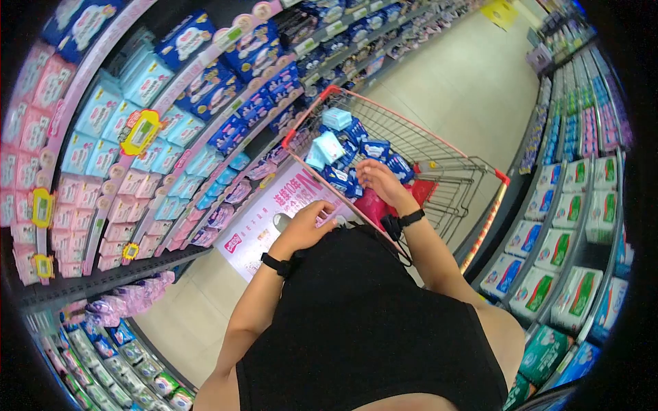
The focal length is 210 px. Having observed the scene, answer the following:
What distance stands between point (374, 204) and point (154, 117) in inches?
34.94

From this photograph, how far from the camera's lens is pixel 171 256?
1001 millimetres

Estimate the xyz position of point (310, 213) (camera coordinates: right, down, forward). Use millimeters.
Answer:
(-17, 38, 464)

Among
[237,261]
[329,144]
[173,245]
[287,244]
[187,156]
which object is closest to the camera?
[287,244]

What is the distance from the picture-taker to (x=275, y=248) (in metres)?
0.437

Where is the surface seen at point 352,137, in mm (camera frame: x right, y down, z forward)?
(164, -278, 951)

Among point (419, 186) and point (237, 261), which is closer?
point (419, 186)

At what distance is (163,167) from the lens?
0.544 meters

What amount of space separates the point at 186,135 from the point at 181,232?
2.155ft

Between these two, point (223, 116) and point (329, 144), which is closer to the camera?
point (223, 116)

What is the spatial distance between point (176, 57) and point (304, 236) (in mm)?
515

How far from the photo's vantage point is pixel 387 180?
0.467 metres

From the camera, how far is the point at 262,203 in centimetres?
143.9

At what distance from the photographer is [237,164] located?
990 mm

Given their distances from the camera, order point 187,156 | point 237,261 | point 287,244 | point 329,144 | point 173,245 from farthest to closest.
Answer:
point 237,261 → point 173,245 → point 329,144 → point 187,156 → point 287,244

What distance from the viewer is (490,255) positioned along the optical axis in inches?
40.86

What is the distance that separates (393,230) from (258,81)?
0.614 meters

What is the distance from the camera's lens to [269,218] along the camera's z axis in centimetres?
148.7

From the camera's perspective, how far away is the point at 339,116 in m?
0.864

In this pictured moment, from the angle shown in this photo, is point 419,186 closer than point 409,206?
No

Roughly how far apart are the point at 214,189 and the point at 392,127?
2.918 feet

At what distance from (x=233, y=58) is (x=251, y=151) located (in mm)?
587

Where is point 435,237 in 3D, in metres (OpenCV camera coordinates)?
(0.264, 0.092, 0.412)
